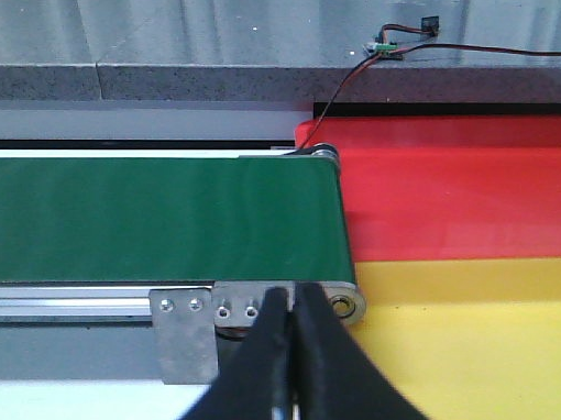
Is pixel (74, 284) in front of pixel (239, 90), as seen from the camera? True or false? True
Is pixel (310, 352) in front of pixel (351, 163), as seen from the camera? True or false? True
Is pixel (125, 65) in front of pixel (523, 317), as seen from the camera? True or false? False
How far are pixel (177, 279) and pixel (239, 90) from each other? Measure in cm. About 30.4 cm
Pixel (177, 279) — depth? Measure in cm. About 29.3 cm
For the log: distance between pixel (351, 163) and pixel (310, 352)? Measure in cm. About 48.1 cm
